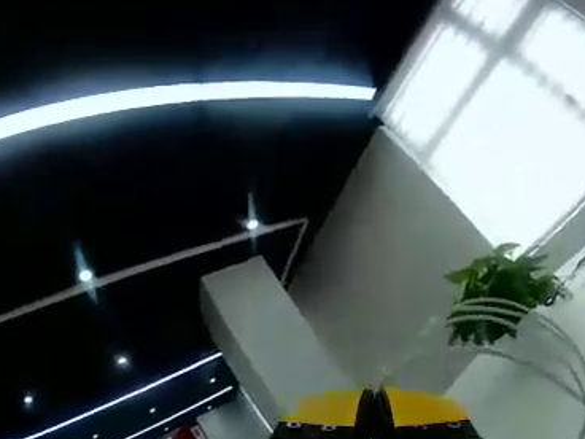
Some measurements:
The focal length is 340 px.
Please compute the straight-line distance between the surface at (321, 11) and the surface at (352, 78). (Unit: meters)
I get 0.71 meters.
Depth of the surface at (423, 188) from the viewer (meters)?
About 2.65 meters.
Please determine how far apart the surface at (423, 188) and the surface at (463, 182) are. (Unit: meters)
About 0.35 meters.
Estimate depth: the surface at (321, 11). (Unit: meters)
The camera is 2.05 meters from the surface at (321, 11).
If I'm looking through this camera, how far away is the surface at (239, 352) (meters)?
Roughly 2.84 meters.
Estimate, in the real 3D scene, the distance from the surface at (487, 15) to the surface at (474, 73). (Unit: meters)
Somewhere around 0.52 meters.
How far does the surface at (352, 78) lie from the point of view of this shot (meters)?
The surface at (352, 78) sits about 2.61 meters away.
